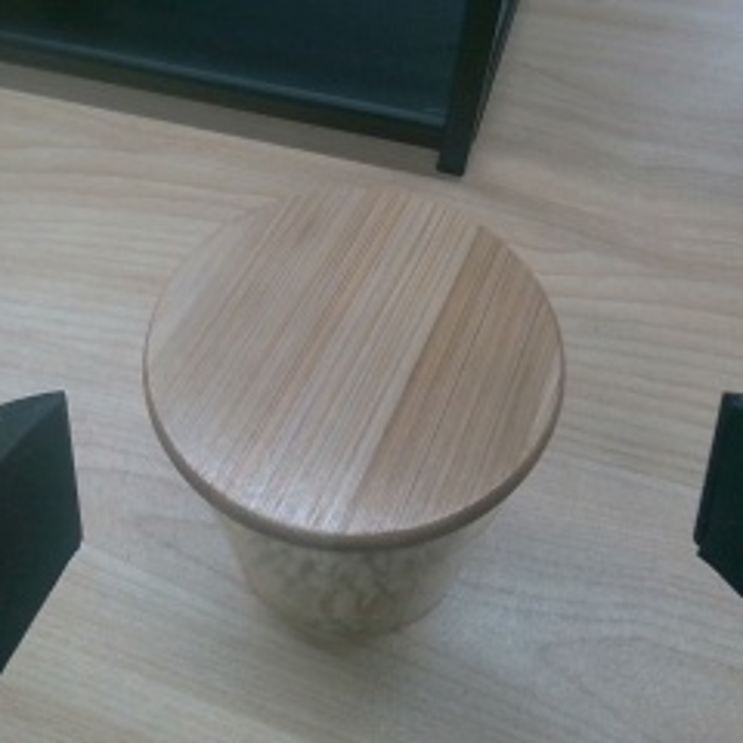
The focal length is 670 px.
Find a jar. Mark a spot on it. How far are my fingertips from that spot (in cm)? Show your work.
Where the fingertips would meet: pixel (379, 422), depth ≈ 11.2 cm
Jar: pixel (400, 512), depth ≈ 9.4 cm
Ahead = object depth - fingertip depth = 9.4 - 11.2 = -1.8 cm
Right of the fingertips ≈ 0.2 cm
Down from the fingertips ≈ 1.1 cm
Distance = √(ahead² + right² + down²) = √((-1.8)² + 0.2² + 1.1²) = 2.1 cm
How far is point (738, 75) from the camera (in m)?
0.273
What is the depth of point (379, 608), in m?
0.141
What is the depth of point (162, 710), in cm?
15.9
